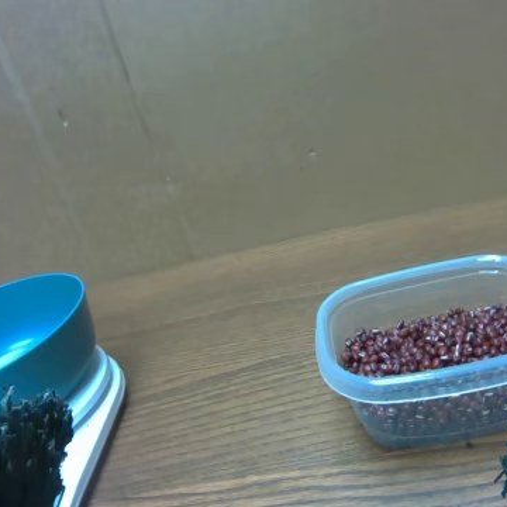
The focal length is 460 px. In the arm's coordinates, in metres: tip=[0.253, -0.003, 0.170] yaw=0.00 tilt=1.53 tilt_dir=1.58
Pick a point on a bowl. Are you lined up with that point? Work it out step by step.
Bowl: at (458, 402)
Spot straight below the gripper: below the image
Gap right in the image ≈ 0.063 m
Gap up in the image ≈ 0.126 m
Image right, in the arm's axes = (cos(yaw), sin(yaw)) = (cos(0.00), sin(0.00)) = (1.000, 0.000)
Image up, in the arm's axes = (-sin(yaw), cos(yaw)) = (0.000, 1.000)
Move = gap right · image right + gap up · image up = 0.063 · (1.000, 0.000) + 0.126 · (0.000, 1.000) = (0.063, 0.126) m
Goal = tip + move = (0.253, -0.003) + (0.063, 0.126) = (0.316, 0.123) m
Length of the move = √(0.063² + 0.126²) = 0.141 m
Lined up (within 0.02 m)? 0.141 ≥ 0.02, so no
